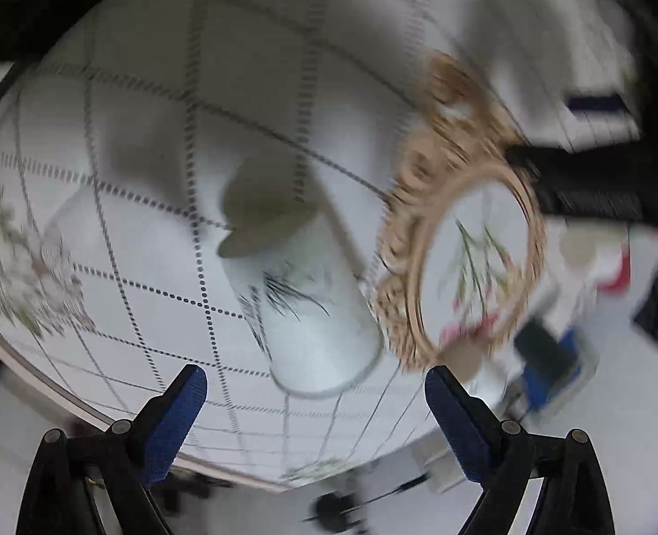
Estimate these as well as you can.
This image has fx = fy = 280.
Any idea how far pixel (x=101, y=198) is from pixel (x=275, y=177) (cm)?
~11.6 cm
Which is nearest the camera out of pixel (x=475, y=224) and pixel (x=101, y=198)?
Pixel (x=101, y=198)
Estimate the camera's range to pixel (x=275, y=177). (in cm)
~16.1 cm
